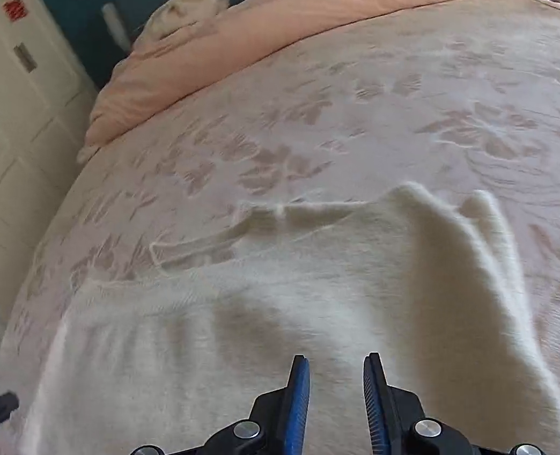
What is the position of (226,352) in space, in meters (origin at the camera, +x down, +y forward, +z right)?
(0.086, 0.220, -0.040)

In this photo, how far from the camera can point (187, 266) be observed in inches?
13.86

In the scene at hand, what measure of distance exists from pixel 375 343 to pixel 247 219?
0.210 metres

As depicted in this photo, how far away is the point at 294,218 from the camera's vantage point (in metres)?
0.313

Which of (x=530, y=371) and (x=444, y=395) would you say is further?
(x=444, y=395)

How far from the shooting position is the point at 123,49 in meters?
1.577

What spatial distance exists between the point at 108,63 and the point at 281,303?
2.236 meters

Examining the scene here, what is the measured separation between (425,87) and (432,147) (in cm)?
16.9

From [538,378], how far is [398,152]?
28.3cm

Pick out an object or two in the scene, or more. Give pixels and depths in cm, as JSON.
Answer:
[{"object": "sweater", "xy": [255, 310], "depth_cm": 23.3}, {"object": "folded ridge", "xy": [464, 267], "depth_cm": 17.3}]

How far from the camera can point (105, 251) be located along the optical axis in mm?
500

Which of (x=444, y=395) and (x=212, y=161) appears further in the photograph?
(x=212, y=161)

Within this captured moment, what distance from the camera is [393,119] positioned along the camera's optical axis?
0.398 metres

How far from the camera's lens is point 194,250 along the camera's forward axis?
365 mm

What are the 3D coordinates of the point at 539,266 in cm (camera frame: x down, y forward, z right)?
(2.1, 19.0, 18.9)

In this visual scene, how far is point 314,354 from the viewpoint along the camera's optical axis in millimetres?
193

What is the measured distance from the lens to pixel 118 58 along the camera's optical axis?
168.8cm
